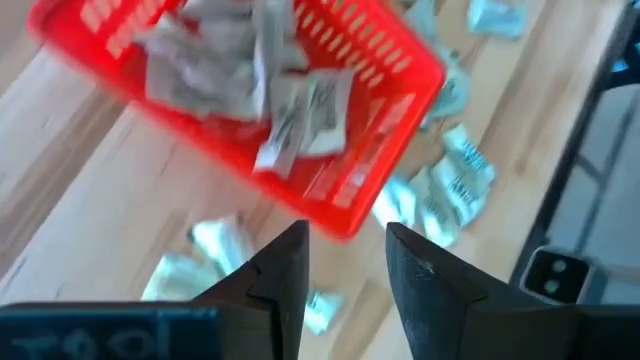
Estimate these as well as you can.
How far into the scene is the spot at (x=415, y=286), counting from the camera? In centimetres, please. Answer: Approximately 8.1 cm.
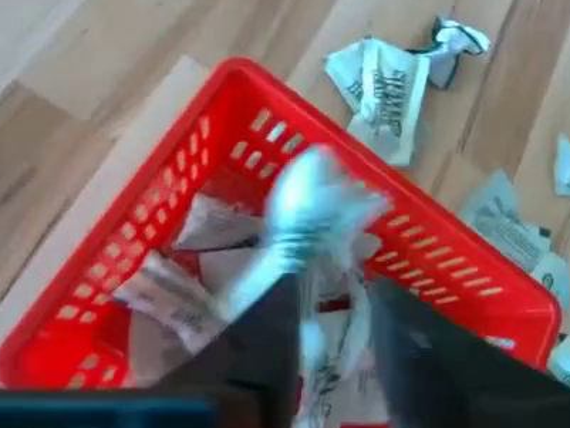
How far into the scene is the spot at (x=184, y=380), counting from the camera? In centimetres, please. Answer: Approximately 6.0 cm.
